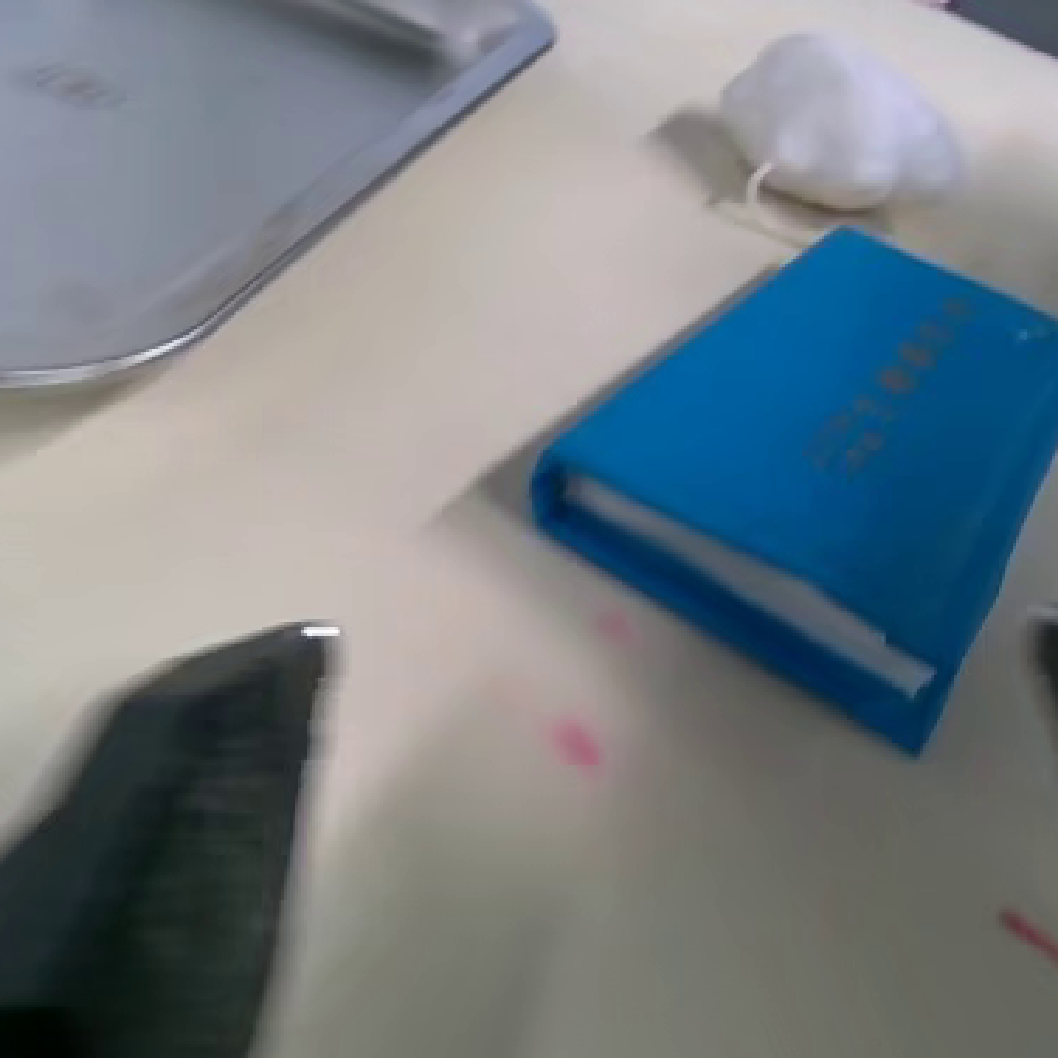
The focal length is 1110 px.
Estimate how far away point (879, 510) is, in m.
0.217
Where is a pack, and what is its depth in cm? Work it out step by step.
Position in the image: (834, 468)
Endpoints: (644, 371), (1011, 549)
Size in pixels = sqrt((1011 - 644)^2 + (549 - 371)^2) = 408 px
Real size: about 8.3 cm
Depth = focal length * real size / size in pixels = 1110 * 8.3 / 408 = 22.6 cm
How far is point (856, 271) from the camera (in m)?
0.303
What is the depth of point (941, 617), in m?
0.196
